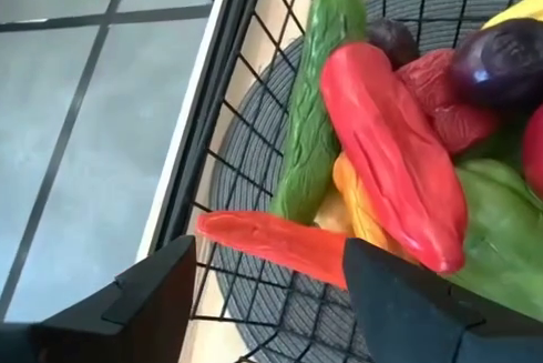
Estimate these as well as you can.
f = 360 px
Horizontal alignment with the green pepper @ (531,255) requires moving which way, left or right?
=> right
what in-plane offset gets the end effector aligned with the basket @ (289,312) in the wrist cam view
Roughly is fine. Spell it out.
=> right by two centimetres, down by twelve centimetres
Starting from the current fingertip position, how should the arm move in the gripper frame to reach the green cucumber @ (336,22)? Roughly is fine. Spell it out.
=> right by four centimetres, up by eight centimetres, forward by fourteen centimetres
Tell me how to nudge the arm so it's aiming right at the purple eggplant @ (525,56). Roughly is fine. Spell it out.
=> right by eleven centimetres, up by six centimetres
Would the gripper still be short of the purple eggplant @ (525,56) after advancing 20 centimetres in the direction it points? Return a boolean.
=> false
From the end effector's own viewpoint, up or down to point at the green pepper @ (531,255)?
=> down
